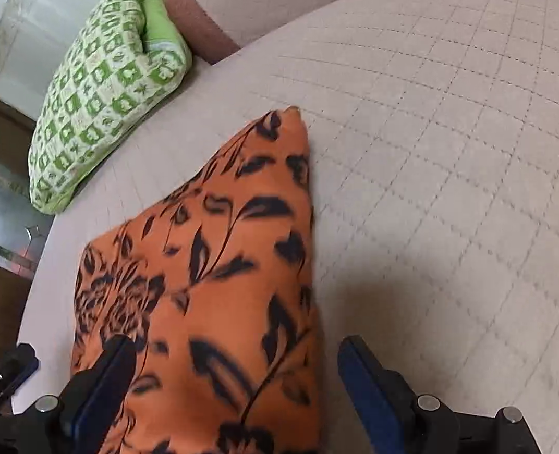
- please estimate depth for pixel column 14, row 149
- About 0.910 m.
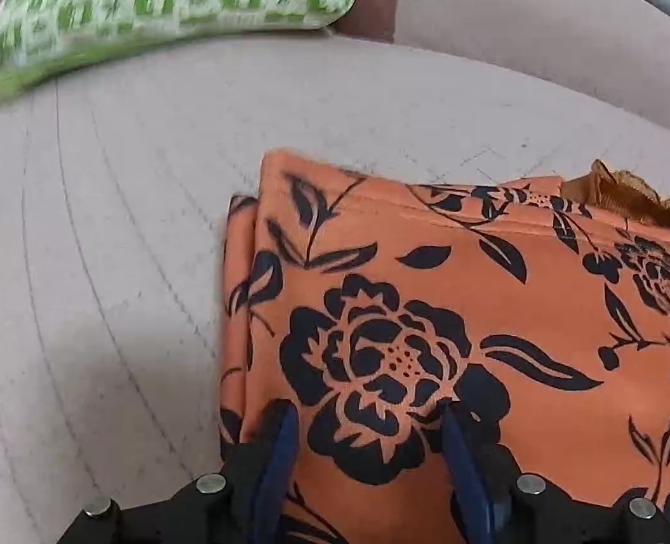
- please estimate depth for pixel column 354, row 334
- About 0.136 m.
